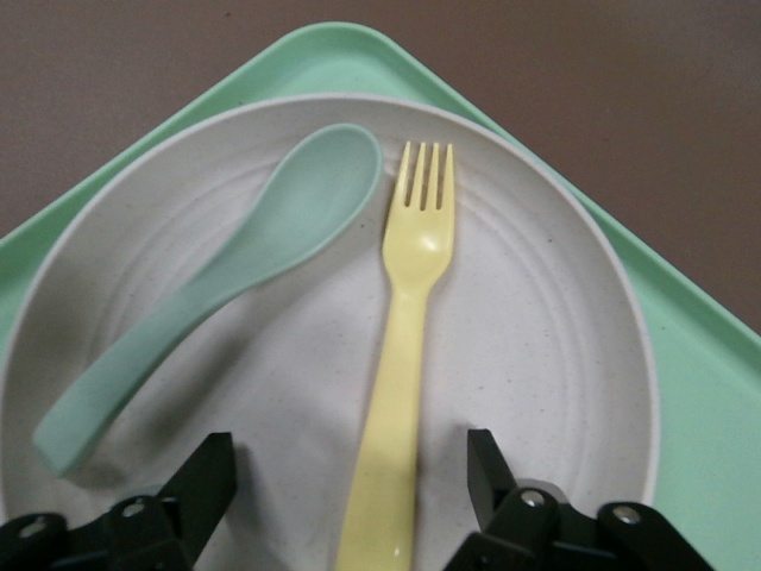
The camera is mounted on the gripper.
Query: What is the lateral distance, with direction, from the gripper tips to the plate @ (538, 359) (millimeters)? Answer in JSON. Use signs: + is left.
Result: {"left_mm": -65}
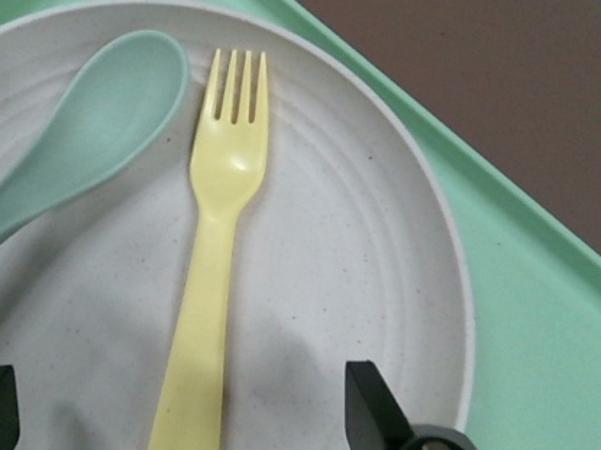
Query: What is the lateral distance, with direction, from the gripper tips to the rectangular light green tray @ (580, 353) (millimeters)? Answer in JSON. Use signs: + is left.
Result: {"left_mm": -128}
